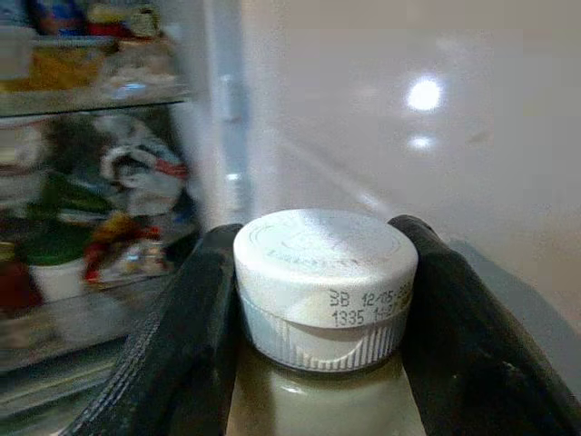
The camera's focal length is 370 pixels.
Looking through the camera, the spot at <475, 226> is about 10.5 centimeters away.
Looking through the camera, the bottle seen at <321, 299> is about 5.9 centimeters away.
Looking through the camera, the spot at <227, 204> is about 33.4 centimeters away.
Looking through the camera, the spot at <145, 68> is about 42.2 centimeters away.
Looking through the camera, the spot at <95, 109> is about 41.7 centimeters away.
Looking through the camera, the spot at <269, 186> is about 27.5 centimeters away.
